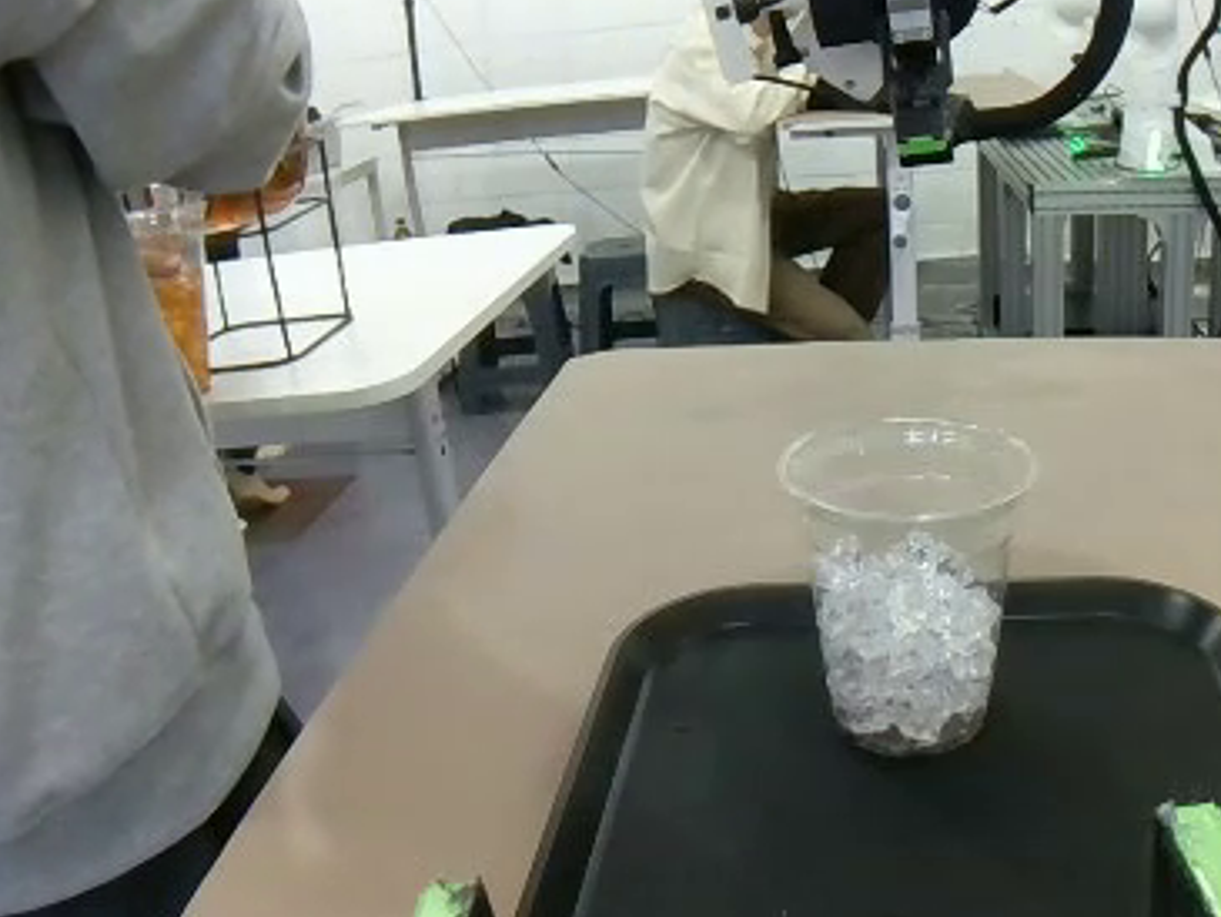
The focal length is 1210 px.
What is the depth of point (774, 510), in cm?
64.9
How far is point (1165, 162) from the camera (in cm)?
226.6
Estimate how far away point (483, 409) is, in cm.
326.6
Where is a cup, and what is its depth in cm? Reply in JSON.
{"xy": [928, 533], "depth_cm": 38.9}
